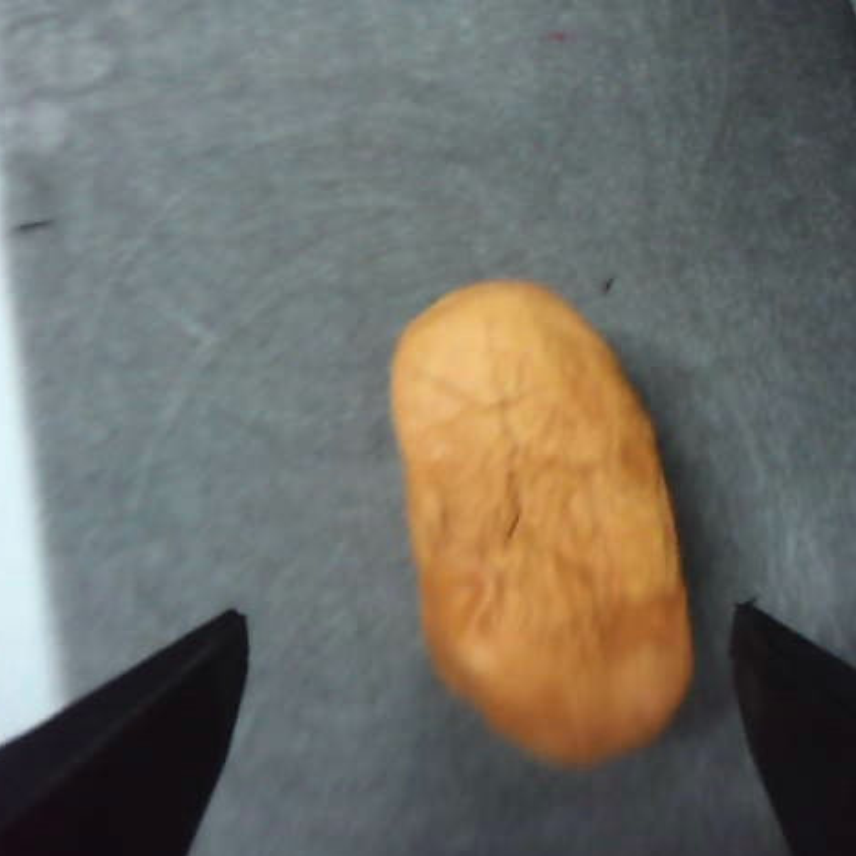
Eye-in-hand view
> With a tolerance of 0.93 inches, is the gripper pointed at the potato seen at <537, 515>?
Yes
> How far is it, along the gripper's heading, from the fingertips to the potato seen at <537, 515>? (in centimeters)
2.7 centimeters
